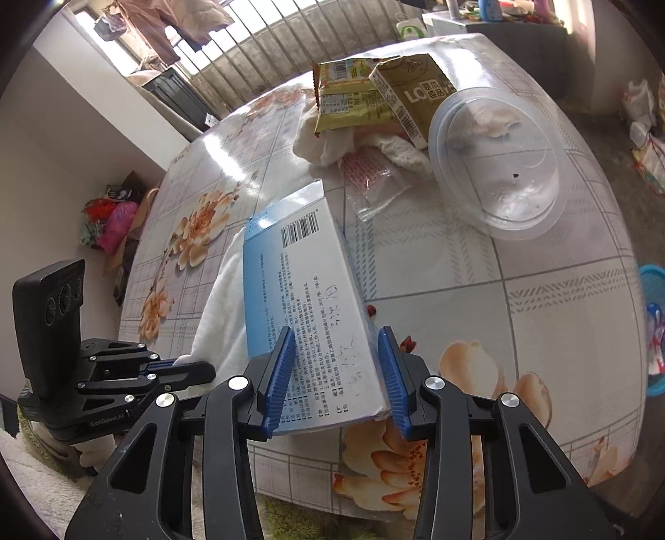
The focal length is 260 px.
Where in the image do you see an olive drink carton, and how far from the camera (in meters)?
[412, 92], 0.144 meters

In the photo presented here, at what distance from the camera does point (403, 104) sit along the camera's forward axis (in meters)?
0.150

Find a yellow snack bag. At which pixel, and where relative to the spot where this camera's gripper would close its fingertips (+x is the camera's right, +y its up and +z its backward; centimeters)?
(348, 100), offset (0.4, 17.8, -4.4)

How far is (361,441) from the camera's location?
0.116m

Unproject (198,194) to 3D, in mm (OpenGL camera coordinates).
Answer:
(-210, 115, -315)

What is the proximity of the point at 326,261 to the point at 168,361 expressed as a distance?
0.478 feet

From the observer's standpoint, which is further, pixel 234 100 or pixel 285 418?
pixel 234 100

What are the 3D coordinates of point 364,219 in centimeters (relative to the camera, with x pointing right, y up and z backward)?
(1.6, 3.8, -17.6)

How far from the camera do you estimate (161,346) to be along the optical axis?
22.0 cm

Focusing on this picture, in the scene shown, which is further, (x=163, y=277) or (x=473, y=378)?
(x=163, y=277)

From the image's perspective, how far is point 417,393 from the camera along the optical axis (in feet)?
0.242

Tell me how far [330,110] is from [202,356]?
0.219 m

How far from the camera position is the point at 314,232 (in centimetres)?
13.6

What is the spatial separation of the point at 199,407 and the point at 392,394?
0.067 meters

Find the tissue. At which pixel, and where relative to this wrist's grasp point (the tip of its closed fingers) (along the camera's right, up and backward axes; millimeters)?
(221,324), offset (-92, -2, -43)

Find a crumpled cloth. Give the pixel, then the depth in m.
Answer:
(328, 141), 0.200 m

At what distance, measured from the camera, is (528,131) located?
149mm

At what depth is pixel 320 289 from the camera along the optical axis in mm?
119

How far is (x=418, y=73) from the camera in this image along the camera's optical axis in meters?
0.138

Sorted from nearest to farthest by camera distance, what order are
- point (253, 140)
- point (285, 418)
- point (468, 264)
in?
point (285, 418) → point (468, 264) → point (253, 140)

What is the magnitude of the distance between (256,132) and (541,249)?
37.6 centimetres

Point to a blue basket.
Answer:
(653,332)

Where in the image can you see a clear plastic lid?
[499, 165]
